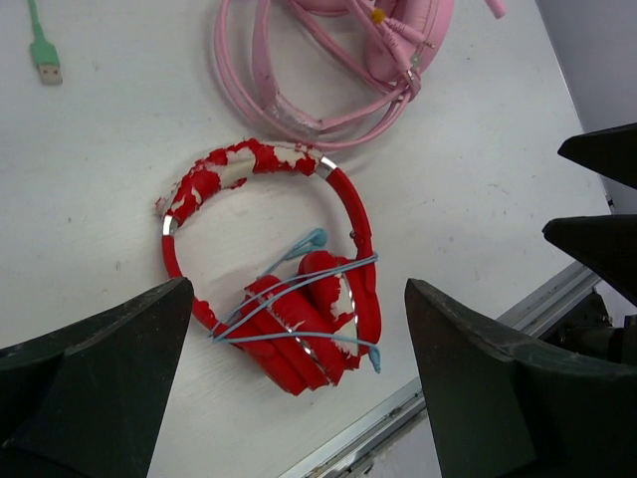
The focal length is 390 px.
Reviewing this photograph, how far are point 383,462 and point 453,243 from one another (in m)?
0.23

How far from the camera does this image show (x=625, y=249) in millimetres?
185

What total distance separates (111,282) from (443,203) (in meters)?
0.34

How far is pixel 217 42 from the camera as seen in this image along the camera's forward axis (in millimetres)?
319

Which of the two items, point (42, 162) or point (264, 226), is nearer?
point (42, 162)

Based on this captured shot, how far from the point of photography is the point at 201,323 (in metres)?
0.27

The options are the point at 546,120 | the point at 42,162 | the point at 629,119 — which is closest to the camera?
the point at 42,162

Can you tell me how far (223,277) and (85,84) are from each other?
0.579 feet

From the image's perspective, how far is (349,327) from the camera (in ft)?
0.88

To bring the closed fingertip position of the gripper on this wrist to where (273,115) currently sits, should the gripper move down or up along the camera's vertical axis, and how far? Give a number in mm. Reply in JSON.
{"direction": "up", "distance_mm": 118}

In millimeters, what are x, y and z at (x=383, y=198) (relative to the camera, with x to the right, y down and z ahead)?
(74, -45, 396)

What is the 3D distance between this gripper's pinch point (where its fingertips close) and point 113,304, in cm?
18.8

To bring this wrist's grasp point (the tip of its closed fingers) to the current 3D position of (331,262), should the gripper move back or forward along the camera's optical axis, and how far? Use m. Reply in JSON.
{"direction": "forward", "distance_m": 0.141}

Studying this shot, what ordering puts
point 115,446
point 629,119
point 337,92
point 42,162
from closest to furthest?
point 115,446 → point 42,162 → point 337,92 → point 629,119

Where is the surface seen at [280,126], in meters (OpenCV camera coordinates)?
(-0.025, -0.094, 0.316)

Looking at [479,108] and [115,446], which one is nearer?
[115,446]

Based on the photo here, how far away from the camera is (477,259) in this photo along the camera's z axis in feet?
1.46

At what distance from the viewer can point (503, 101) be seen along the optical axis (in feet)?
1.65

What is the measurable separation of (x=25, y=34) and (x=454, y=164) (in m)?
0.41

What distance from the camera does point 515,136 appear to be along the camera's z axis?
0.50 metres

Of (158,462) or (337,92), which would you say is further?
(337,92)

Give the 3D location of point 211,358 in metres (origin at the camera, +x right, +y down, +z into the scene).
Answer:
(-0.077, 0.090, 0.302)

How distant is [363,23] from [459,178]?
0.21 m

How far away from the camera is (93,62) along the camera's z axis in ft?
0.95

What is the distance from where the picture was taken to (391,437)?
0.36 metres

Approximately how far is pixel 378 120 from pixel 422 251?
14.4cm

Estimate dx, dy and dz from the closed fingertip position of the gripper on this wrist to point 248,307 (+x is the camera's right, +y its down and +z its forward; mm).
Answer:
(-37, 27, 115)
